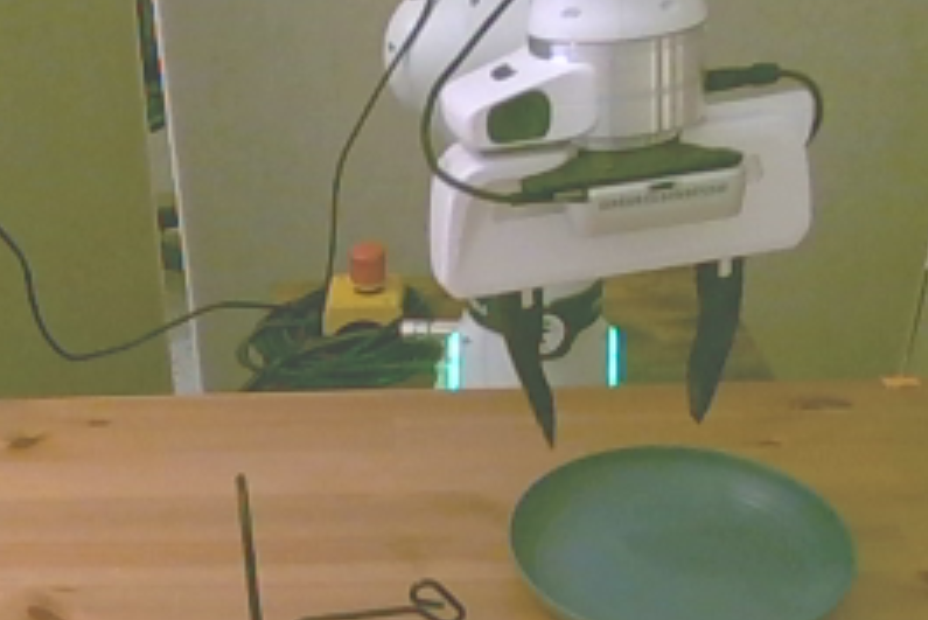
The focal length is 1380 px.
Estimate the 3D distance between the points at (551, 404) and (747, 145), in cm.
16.7
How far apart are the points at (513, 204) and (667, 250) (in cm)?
8.7
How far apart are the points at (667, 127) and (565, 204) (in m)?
0.06
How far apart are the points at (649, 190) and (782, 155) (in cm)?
6.9
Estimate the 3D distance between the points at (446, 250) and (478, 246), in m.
0.02
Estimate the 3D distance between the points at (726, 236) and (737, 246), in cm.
0.9
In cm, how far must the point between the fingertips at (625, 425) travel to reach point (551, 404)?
5.3
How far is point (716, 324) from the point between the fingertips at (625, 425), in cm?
7.6
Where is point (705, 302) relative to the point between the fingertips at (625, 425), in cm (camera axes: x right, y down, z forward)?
3.4, -6.4, -4.2
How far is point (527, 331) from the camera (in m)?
0.73
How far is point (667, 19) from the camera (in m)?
0.64
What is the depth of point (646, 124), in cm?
65.7
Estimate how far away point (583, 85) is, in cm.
65.0
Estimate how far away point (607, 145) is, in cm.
67.6
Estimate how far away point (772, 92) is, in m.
0.70
